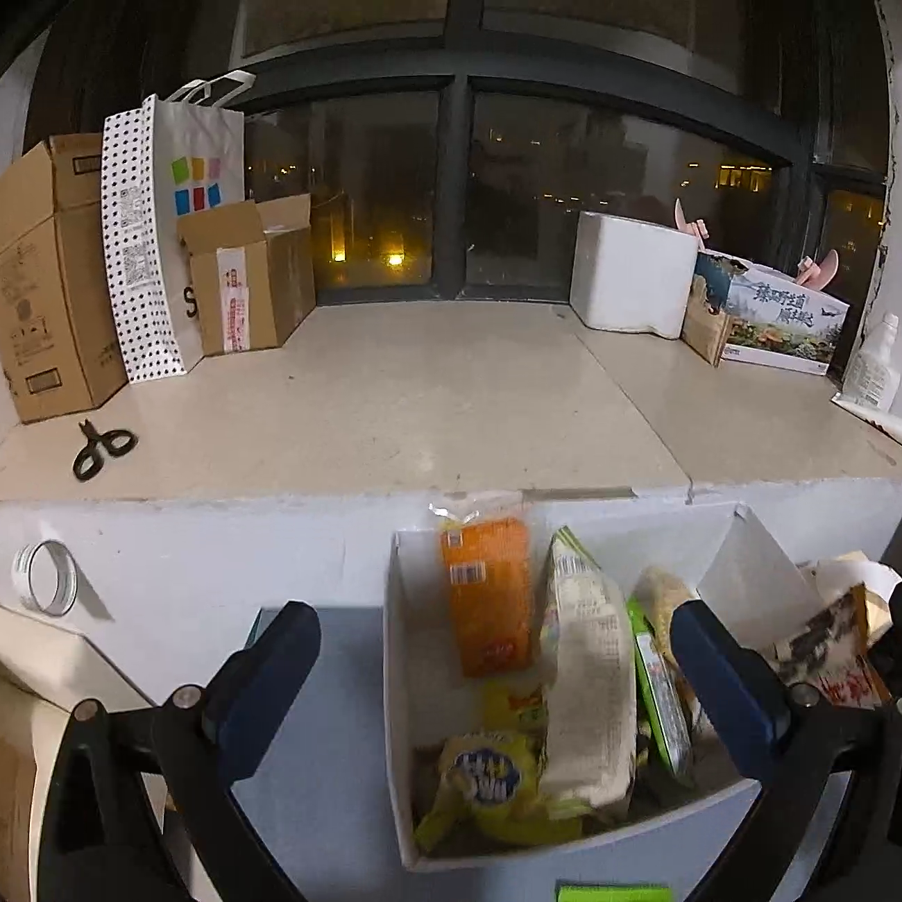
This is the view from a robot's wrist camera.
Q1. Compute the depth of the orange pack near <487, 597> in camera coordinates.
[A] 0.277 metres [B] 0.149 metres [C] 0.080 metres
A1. A

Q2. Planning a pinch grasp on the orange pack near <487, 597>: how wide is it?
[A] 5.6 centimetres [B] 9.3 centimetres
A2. A

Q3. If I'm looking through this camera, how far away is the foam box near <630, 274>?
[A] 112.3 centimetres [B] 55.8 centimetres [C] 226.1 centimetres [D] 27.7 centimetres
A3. B

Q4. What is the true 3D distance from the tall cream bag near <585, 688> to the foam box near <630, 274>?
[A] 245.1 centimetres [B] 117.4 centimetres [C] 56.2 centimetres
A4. C

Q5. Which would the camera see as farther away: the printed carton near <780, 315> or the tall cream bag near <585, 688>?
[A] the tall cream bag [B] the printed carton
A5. B

